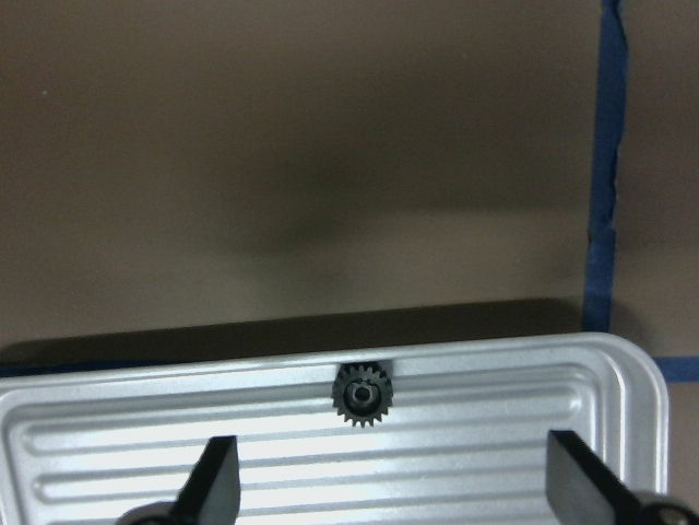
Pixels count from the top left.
Q: would 1 centimetre of forward travel leave the gripper short of the small black gear @ (363,391)
A: yes
Q: Say the move that gets the fingers lined up with the small black gear @ (363,391). (Unit: centimetres) Round it.
A: left: 1, up: 1
